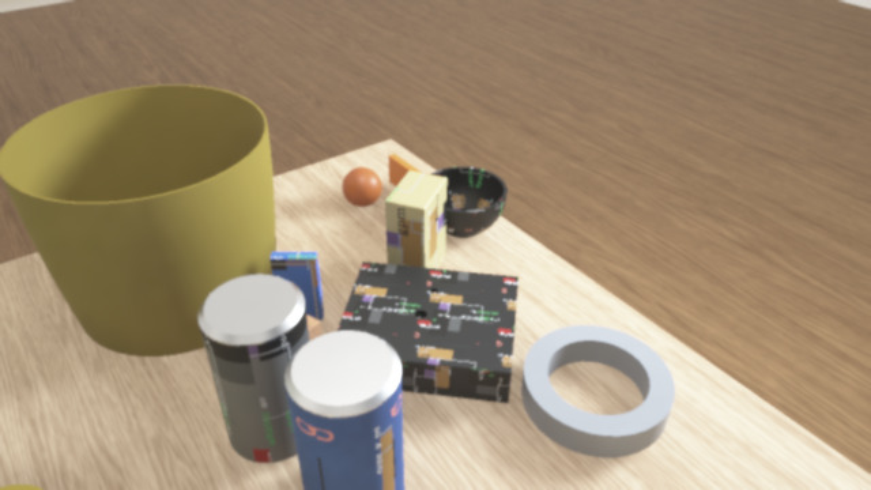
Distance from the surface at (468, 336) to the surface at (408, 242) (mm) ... 112 mm
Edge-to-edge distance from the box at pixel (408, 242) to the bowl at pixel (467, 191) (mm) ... 12 mm
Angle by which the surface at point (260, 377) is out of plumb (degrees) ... 0 deg
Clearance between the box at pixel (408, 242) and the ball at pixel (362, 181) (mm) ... 77 mm
